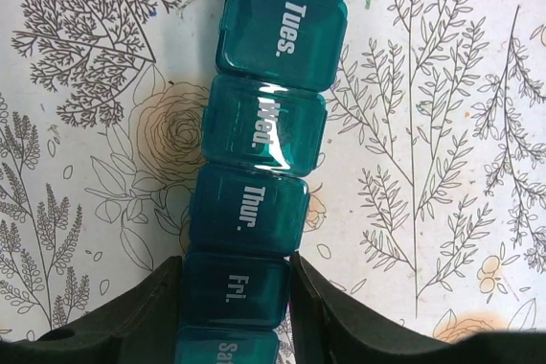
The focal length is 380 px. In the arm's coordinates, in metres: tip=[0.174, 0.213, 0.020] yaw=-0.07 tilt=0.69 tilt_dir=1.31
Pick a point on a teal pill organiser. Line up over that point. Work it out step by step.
Teal pill organiser: pixel (261, 125)
Spot straight below the gripper: (236, 264)
Offset right in the image ~ 0.005 m
Offset up in the image ~ 0.053 m
Image right, in the arm's axes = (cos(yaw), sin(yaw)) = (cos(-0.07), sin(-0.07)) = (0.998, -0.070)
Image up, in the arm's axes = (-sin(yaw), cos(yaw)) = (0.070, 0.998)
Move = offset right * image right + offset up * image up = 0.005 * (0.998, -0.070) + 0.053 * (0.070, 0.998) = (0.009, 0.053) m
New position = tip + move = (0.174, 0.213) + (0.009, 0.053) = (0.183, 0.266) m
Length of the move = sqrt(0.009**2 + 0.053**2) = 0.054 m
Already lined up (within 0.02 m)? 0.054 >= 0.02, so no
